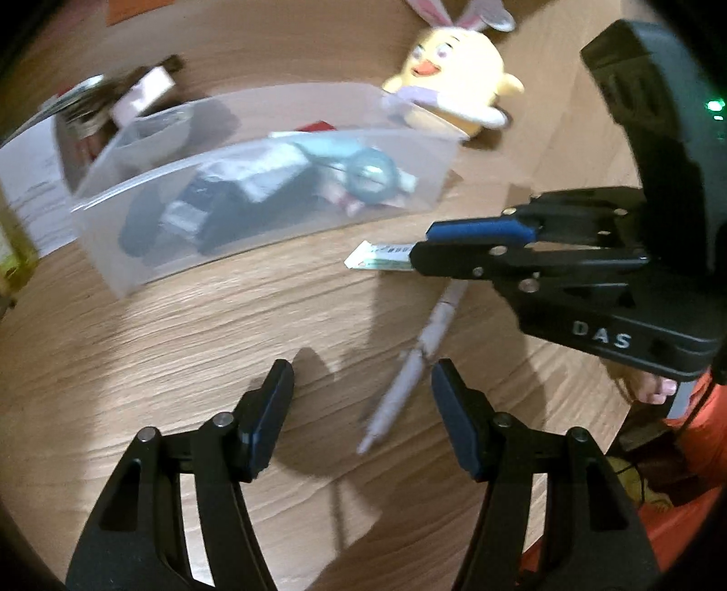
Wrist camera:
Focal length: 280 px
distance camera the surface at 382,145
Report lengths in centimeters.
15.1 cm
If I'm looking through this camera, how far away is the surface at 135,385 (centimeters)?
10.8 cm
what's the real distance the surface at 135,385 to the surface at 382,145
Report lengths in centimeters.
19.8 cm
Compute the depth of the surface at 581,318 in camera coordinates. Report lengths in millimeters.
63 mm
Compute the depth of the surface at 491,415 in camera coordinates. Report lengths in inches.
3.0 in
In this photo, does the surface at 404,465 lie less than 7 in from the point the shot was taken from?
yep
